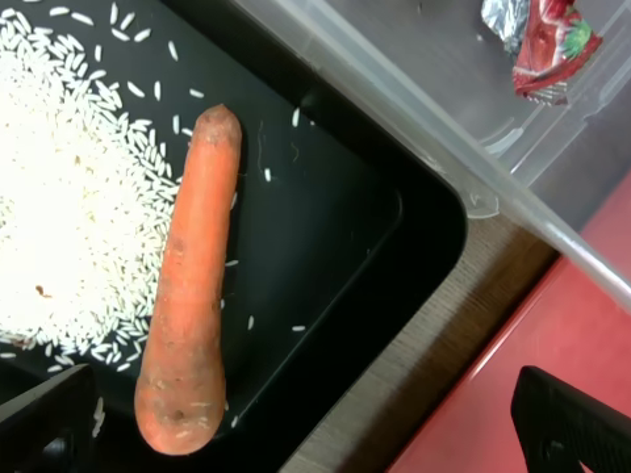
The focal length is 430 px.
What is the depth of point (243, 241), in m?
0.189
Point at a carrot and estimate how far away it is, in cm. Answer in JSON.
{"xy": [179, 401], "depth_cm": 17.0}
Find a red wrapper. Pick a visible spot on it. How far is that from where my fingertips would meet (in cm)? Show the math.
Where the fingertips would meet: at (306, 388), depth ~ 9.5 cm
Red wrapper: at (561, 41), depth ~ 15.7 cm
Forward = object depth - fingertip depth = 15.7 - 9.5 = 6.2 cm
Right of the fingertips ~ 9.4 cm
Down from the fingertips ~ -10.6 cm
Distance = sqrt(forward**2 + right**2 + down**2) = sqrt(6.2**2 + 9.4**2 + (-10.6)**2) = 15.5 cm
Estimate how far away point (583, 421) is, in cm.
7.2
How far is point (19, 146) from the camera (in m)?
0.159
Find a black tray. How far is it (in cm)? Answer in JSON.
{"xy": [349, 231], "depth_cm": 19.7}
